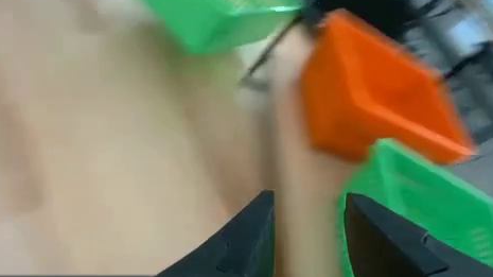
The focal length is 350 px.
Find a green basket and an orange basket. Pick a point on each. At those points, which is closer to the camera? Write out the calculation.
Green basket: at (238, 16), depth ≈ 29.5 cm
Orange basket: at (398, 90), depth ≈ 38.0 cm
Comparison: 29.5 < 38.0
Answer: green basket
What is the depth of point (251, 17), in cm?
31.6
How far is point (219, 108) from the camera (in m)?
0.331
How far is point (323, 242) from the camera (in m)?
0.253
